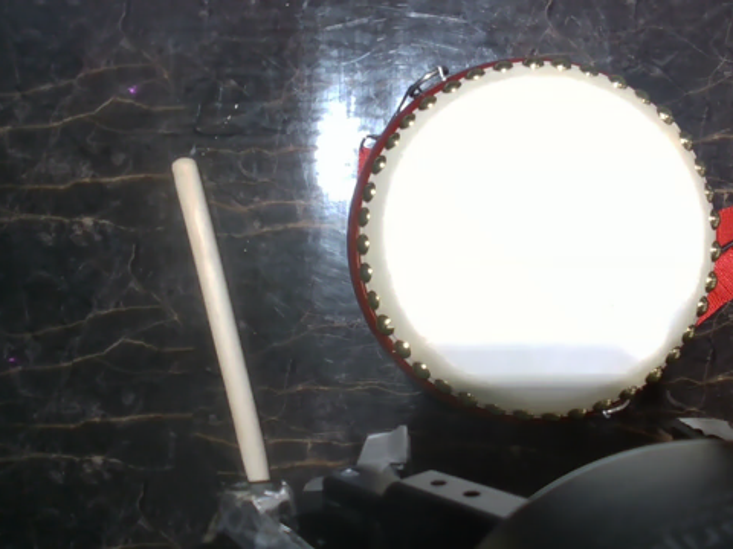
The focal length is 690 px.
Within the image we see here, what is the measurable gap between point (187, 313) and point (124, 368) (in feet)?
0.168

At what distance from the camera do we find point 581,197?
0.996 feet

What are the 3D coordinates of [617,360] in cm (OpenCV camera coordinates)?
(11.3, 3.9, 30.5)

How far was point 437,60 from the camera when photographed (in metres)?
0.420

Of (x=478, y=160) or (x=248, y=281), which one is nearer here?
(x=478, y=160)

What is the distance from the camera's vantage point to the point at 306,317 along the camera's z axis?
42.8cm

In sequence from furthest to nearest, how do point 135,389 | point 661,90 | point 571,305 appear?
point 135,389 → point 661,90 → point 571,305

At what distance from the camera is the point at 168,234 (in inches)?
17.10

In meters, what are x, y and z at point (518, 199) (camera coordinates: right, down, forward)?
(0.068, -0.034, 0.306)

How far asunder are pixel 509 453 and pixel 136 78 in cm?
32.3

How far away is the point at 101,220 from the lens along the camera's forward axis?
438 millimetres

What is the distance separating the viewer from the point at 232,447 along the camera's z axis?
433mm

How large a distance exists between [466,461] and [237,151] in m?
0.236

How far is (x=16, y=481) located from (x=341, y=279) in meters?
0.237

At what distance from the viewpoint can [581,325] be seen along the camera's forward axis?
30.5cm

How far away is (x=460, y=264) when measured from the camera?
30.9 cm

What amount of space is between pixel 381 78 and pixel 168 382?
0.227 m

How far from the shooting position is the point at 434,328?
1.023 feet

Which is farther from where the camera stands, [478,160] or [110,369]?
[110,369]

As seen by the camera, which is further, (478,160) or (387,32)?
(387,32)

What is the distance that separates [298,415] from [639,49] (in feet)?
1.000

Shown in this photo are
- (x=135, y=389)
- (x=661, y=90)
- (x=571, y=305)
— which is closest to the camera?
(x=571, y=305)

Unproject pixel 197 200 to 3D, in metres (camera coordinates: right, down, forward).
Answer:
(-0.102, -0.045, 0.428)
